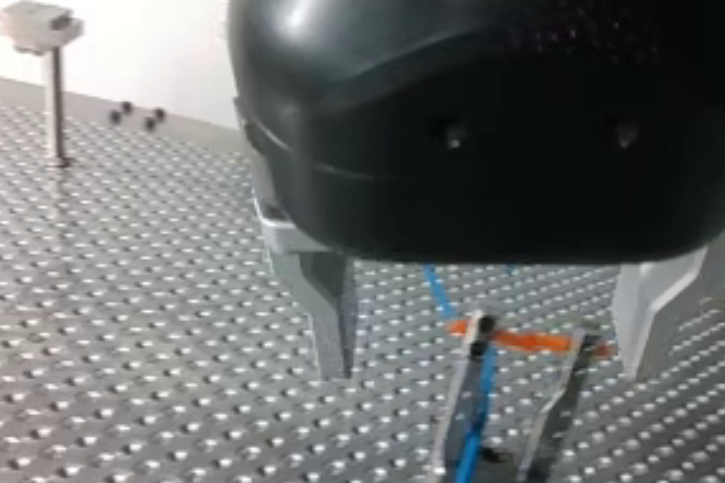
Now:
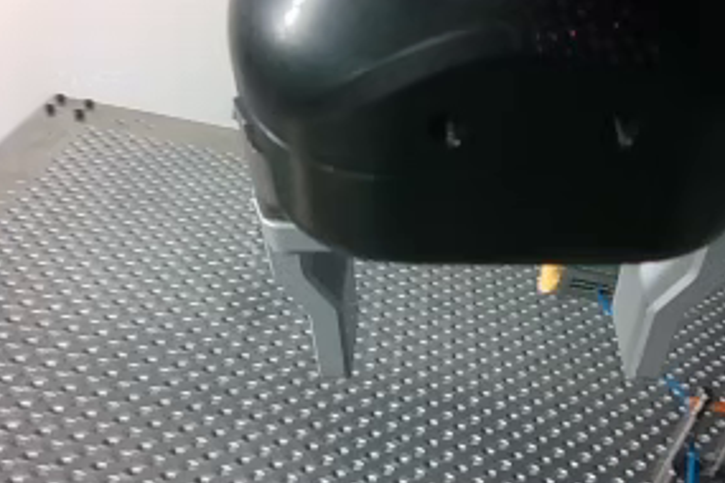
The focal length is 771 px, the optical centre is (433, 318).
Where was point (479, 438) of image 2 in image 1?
[263, 454]
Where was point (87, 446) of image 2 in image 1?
out of view
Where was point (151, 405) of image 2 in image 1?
out of view
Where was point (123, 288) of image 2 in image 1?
out of view
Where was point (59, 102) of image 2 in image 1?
out of view
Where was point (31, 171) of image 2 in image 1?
out of view
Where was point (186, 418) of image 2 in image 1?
out of view
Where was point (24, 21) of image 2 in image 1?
out of view
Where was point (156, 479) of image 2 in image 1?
out of view
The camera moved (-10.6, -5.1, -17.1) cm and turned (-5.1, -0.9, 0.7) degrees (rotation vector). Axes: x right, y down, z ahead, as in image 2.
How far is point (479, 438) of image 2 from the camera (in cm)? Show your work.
Same point in image 1: (263, 454)
Lens distortion: small
With the camera's turn undone = (263, 454) rotated by (5.1, 0.9, -0.7) degrees = (279, 386)
Parallax in x = 279 − 479 = -200 px
Pixels from centre = 279 − 433 = -154 px
Depth = (focal length × move right − pixels from centre × move ahead) ÷ parallax = (771 × (-10.6) − (-154) × (-17.1)) ÷ (-200) = (-8172.6 − 2633.4) ÷ (-200) = -10806 ÷ (-200) = 54.0 cm
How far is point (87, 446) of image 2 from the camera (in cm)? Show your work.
Same point in image 1: out of view, so can't triangulate
Depth ≈ 47.1 cm
